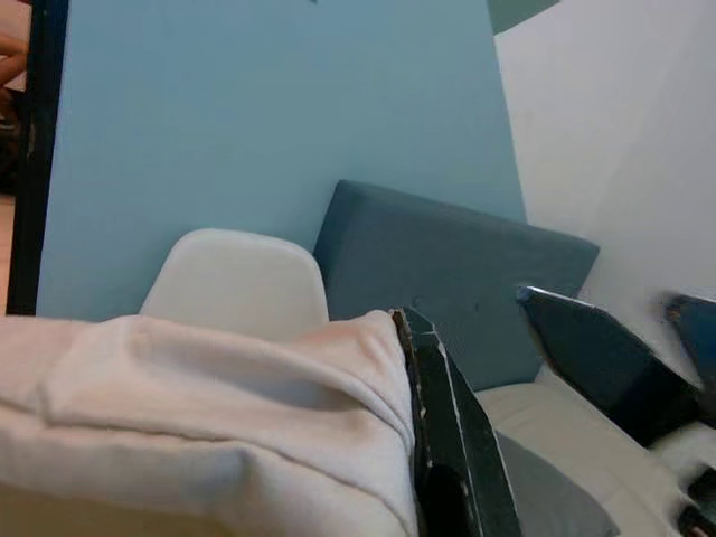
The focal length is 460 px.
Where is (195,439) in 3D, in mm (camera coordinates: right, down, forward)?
(-24, 25, 66)

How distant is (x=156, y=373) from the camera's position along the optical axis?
0.069 metres

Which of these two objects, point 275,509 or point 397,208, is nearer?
point 275,509

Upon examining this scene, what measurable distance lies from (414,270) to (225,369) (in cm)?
90.9

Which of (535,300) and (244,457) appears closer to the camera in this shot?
(244,457)

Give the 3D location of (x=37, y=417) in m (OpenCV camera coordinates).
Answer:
(-0.048, 0.022, 0.066)

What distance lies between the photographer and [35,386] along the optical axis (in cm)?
6.7

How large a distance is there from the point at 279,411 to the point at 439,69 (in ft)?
3.099

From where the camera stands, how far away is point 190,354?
7.1 cm

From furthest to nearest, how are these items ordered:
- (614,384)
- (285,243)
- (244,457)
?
(285,243) → (614,384) → (244,457)

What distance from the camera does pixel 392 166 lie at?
3.065 feet

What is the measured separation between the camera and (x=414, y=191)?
99.6cm

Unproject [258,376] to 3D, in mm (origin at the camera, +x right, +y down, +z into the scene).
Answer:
(-16, 17, 69)

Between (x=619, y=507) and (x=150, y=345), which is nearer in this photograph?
(x=150, y=345)

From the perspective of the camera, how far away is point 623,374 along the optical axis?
16.5 centimetres

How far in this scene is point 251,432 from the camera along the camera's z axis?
65mm

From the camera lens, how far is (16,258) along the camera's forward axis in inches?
26.73

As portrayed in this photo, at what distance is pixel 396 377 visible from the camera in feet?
0.242

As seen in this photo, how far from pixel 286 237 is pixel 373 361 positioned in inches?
31.67

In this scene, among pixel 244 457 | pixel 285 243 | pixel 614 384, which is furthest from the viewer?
pixel 285 243

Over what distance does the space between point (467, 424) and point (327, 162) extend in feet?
2.687

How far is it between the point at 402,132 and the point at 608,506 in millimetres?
919

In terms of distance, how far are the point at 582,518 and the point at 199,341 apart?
97.5 cm
